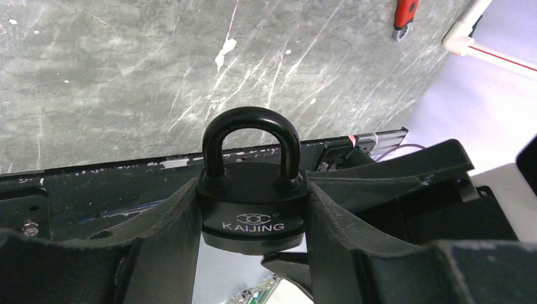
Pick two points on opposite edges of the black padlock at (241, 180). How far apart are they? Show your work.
Actual size ≈ 5.1 cm
Edges: (198, 180), (306, 180)
Size in the image = 306 − 198 = 108 px
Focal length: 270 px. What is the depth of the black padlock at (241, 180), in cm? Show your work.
Depth = focal length × actual size ÷ size in the image = 270 × 5.1 ÷ 108 = 12.8 cm
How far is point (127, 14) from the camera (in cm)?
19.5
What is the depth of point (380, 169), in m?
0.173
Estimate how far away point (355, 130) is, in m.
0.554
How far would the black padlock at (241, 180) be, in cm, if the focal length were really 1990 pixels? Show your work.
Depth = focal length × actual size ÷ size in the image = 1990 × 5.1 ÷ 108 = 94.0 cm
